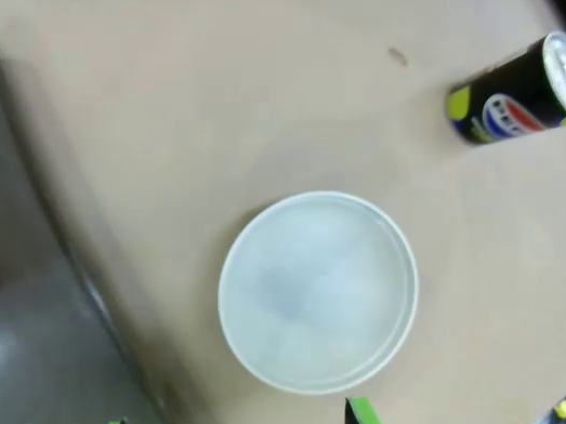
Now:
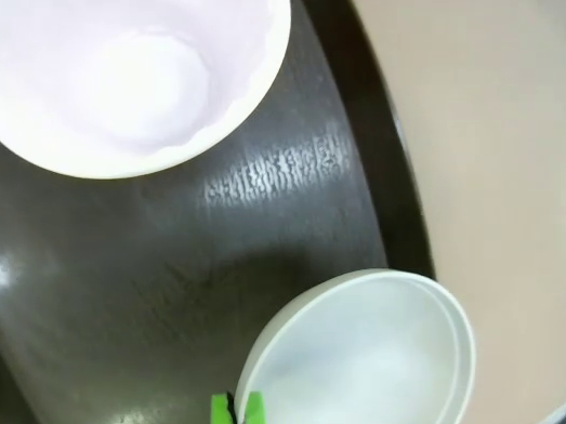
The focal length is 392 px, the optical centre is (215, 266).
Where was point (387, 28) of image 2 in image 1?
[87, 146]
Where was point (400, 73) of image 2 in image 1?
[105, 189]
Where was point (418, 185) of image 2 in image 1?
[142, 298]
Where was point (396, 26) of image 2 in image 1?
[97, 139]
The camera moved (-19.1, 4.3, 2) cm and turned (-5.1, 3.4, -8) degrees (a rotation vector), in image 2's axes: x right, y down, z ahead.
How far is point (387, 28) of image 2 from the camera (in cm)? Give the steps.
Match in image 1: (87, 146)
Lens distortion: too large to triangulate
Depth ≈ 19.9 cm
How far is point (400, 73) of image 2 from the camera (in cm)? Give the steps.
Match in image 1: (105, 189)
Lens distortion: too large to triangulate
Depth ≈ 20.7 cm
